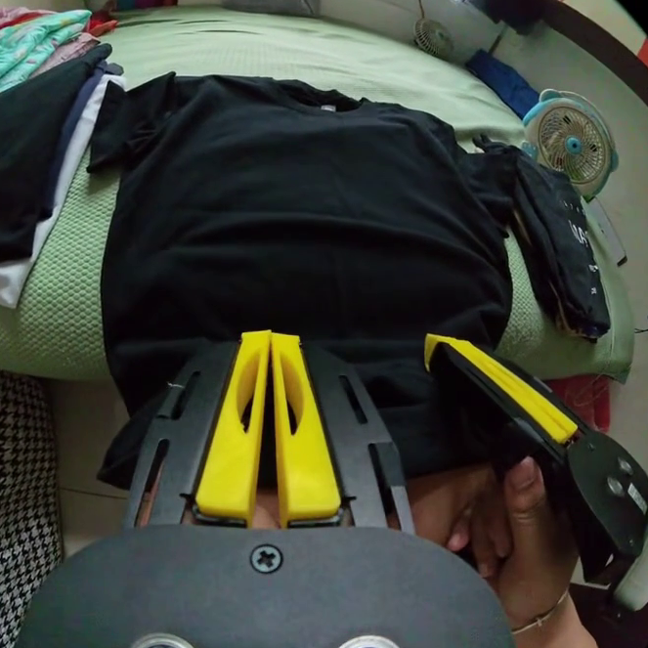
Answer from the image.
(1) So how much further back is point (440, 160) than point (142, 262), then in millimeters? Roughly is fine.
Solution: 155 mm
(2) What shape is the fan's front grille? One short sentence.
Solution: The fan's front grille is round.
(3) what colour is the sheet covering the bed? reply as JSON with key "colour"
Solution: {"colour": "light green"}
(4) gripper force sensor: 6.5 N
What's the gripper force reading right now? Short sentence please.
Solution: The gripper force sensor reads 6.5 N.
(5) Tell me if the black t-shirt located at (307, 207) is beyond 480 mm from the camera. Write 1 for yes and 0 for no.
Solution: 0
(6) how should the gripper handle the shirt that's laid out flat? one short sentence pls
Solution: Pinch it gently by the hem or a sleeve edge and lift slowly so the fabric doesn't bunch up.
